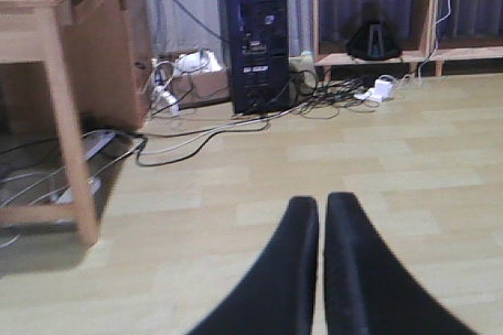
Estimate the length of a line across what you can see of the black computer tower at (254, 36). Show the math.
Physical size ≈ 25.3 cm
Opposite edges: (225, 39), (287, 33)
Apparent size = √((287 − 225)² + (39 − 33)²) = 62 px
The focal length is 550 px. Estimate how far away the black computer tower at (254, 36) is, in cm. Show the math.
Depth = focal length × physical size ÷ apparent size = 550 × 25.3 ÷ 62 = 224.4 cm
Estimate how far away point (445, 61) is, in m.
2.953
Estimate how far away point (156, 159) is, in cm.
202.4
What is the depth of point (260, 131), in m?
2.230
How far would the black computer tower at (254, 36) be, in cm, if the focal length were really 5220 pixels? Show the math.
Depth = focal length × physical size ÷ apparent size = 5220 × 25.3 ÷ 62 = 2130.1 cm
